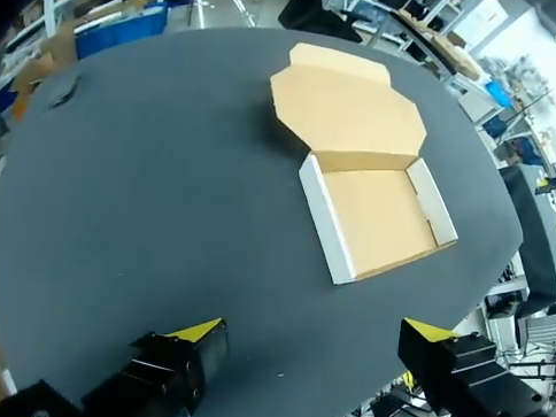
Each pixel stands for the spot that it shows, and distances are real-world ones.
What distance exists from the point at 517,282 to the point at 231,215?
1472mm

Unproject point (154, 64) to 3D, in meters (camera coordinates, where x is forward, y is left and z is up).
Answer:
(0.329, 0.223, 0.256)

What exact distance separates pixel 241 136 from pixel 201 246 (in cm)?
14.9

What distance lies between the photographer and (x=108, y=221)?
21.8 cm

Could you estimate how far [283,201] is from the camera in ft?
0.91

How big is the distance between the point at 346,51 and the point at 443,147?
0.34 meters

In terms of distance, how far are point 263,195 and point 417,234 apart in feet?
0.74

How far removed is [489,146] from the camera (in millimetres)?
2384

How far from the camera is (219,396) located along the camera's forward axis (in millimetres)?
175

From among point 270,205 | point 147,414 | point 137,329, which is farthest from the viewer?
point 270,205

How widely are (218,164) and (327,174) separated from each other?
0.451ft

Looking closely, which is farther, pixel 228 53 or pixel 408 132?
pixel 228 53

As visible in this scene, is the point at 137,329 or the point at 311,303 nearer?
the point at 137,329

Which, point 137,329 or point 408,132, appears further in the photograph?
point 408,132

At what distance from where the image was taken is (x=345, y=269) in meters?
0.23

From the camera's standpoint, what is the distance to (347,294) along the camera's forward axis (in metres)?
0.25

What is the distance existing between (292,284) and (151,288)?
0.477 ft

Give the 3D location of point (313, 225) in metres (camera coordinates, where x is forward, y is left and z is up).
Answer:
(0.274, -0.040, -0.020)

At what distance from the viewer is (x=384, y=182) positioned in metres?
0.33

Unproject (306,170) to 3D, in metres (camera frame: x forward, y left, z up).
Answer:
(0.278, -0.032, 0.044)

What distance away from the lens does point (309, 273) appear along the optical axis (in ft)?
0.82

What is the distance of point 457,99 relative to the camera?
253.5 cm

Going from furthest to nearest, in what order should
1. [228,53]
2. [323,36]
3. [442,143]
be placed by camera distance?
[323,36] > [442,143] > [228,53]
